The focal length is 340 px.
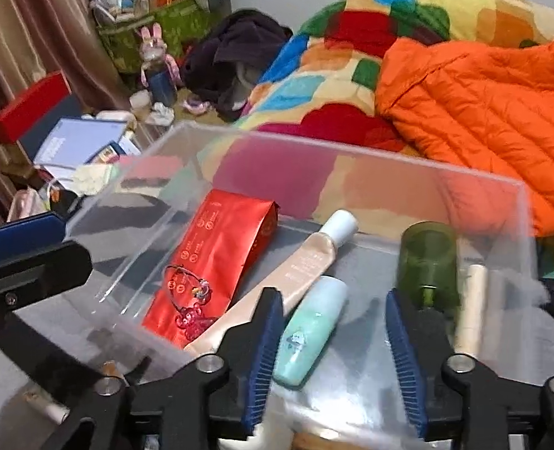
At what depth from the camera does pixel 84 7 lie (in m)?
1.399

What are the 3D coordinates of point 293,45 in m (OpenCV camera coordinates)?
(0.027, -0.409, 0.713)

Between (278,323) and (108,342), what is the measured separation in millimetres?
172

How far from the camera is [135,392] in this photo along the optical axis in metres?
0.075

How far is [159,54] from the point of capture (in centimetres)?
102.0

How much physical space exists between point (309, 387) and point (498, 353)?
10.5cm

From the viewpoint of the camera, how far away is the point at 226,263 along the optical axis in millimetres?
232

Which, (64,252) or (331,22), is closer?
(64,252)

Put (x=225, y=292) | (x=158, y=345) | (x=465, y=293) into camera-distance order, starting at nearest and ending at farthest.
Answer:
(x=158, y=345), (x=465, y=293), (x=225, y=292)

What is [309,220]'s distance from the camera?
267 mm

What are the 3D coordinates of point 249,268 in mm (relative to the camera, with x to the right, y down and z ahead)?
(-20, 30, 239)

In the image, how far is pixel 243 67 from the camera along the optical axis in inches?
34.54

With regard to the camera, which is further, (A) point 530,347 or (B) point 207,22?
(B) point 207,22

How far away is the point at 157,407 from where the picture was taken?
7.1 cm

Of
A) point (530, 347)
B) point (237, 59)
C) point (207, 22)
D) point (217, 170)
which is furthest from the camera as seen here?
point (207, 22)

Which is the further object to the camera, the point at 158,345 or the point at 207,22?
the point at 207,22

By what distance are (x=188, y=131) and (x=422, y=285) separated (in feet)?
0.686

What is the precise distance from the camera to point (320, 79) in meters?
0.609

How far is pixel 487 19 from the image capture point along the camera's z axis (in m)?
0.551

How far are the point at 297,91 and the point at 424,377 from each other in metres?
0.600

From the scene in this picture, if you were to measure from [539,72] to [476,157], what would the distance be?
22.1cm

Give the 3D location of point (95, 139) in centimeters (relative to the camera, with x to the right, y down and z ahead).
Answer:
(-48.2, -21.4, 79.1)

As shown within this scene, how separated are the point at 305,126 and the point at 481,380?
44.8 cm
